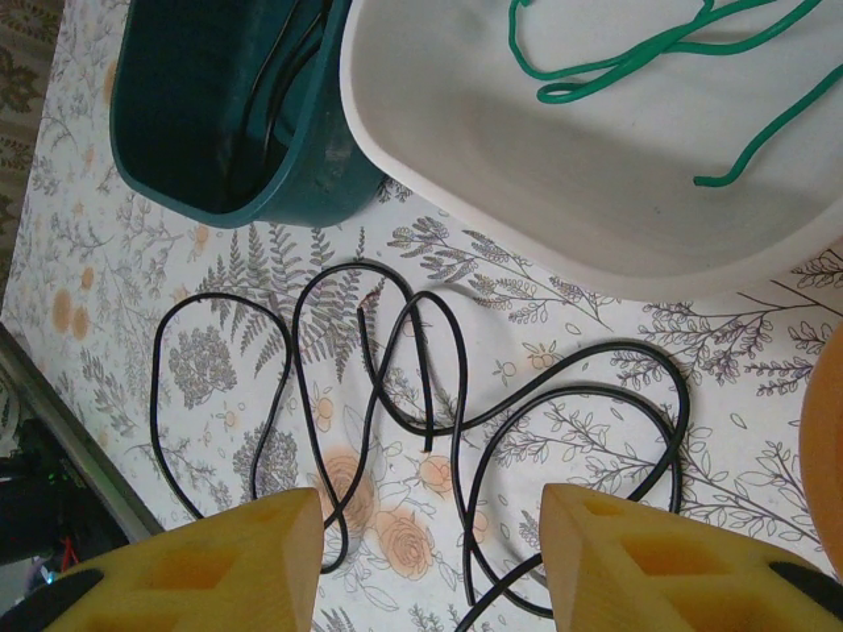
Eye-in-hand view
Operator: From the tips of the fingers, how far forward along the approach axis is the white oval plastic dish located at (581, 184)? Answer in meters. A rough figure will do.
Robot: ~0.12 m
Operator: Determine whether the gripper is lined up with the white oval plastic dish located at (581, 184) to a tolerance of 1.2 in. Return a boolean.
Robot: false
